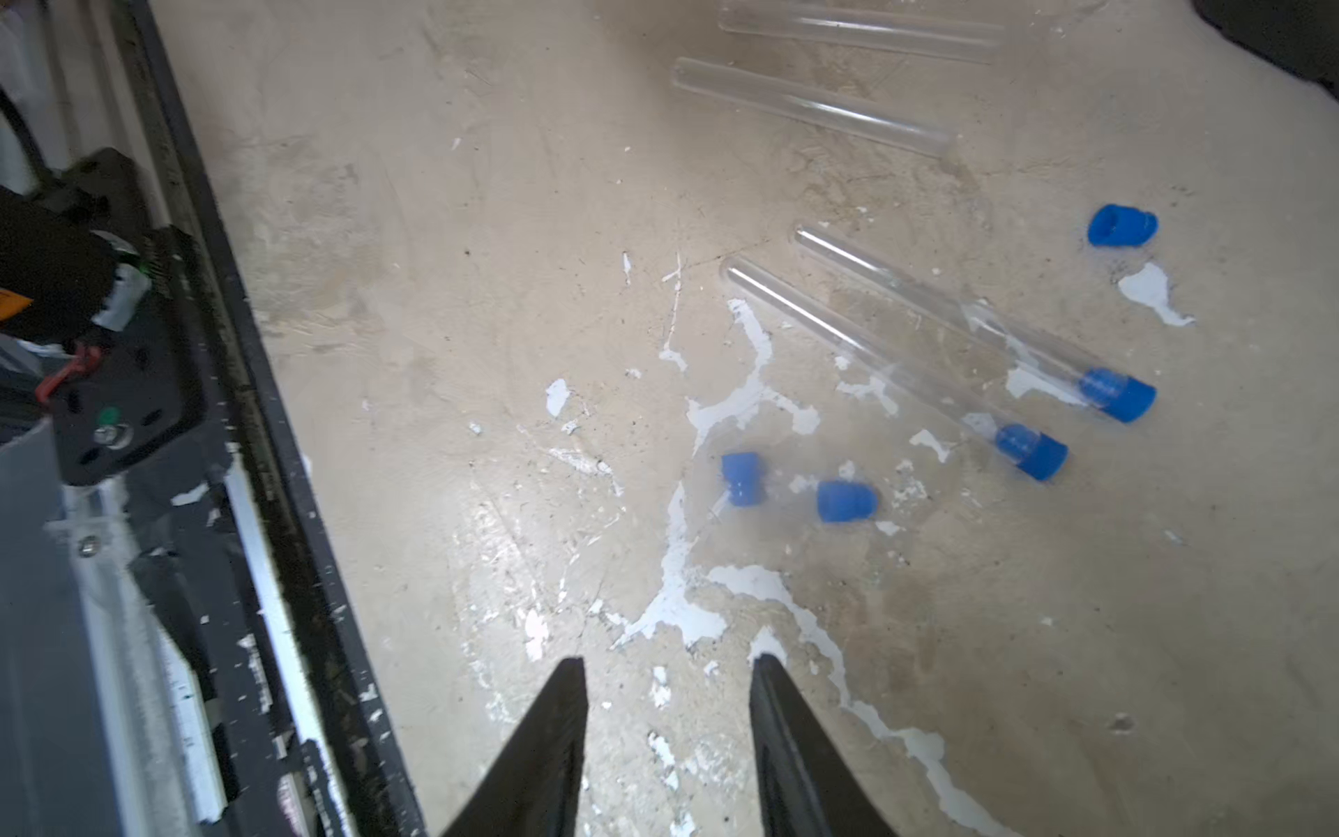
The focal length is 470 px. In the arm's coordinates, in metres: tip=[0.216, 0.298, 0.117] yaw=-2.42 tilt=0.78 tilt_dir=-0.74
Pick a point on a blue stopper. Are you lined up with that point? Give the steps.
Blue stopper: at (1123, 224)
Spot straight below the gripper: (696, 629)
Offset right in the picture ~ 0.189 m
Offset up in the picture ~ 0.159 m
Picture right, in the arm's axes = (cos(yaw), sin(yaw)) = (cos(-2.42), sin(-2.42)) = (-0.751, -0.661)
Picture up, in the arm's axes = (-sin(yaw), cos(yaw)) = (0.661, -0.751)
Move = offset right * picture right + offset up * picture up = 0.189 * (-0.751, -0.661) + 0.159 * (0.661, -0.751) = (-0.037, -0.244) m
Goal = tip + move = (0.216, 0.298) + (-0.037, -0.244) = (0.179, 0.054) m
Distance to move = sqrt((-0.037)**2 + (-0.244)**2) = 0.247 m
Lined up (within 0.02 m)? 0.247 >= 0.02, so no
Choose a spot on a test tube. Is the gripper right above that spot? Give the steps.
Test tube: at (1029, 448)
Spot straight below the gripper: (696, 629)
Offset right in the picture ~ 0.135 m
Offset up in the picture ~ 0.067 m
Picture right, in the arm's axes = (cos(yaw), sin(yaw)) = (cos(-2.42), sin(-2.42)) = (-0.751, -0.661)
Picture up, in the arm's axes = (-sin(yaw), cos(yaw)) = (0.661, -0.751)
Move = offset right * picture right + offset up * picture up = 0.135 * (-0.751, -0.661) + 0.067 * (0.661, -0.751) = (-0.057, -0.140) m
Goal = tip + move = (0.216, 0.298) + (-0.057, -0.140) = (0.159, 0.158) m
Distance to move = sqrt((-0.057)**2 + (-0.140)**2) = 0.151 m
Lined up (within 0.02 m)? 0.151 >= 0.02, so no
